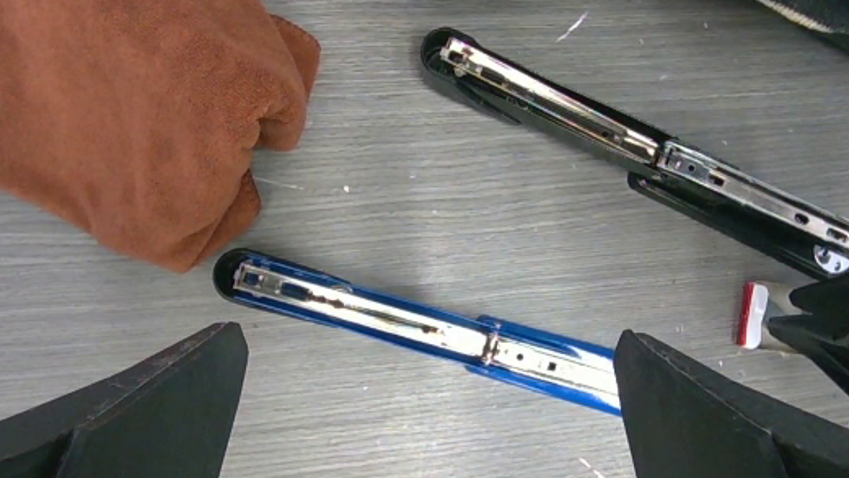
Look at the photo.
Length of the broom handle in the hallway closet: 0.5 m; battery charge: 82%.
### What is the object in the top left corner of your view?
It is a crumpled brown cloth.

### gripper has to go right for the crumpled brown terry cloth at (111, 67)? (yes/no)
no

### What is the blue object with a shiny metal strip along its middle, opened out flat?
Stapler

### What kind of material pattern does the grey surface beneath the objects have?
Woodgrain

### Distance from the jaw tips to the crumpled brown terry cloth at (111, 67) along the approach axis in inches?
approx. 5.7 in

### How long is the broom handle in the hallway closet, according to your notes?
0.5 m

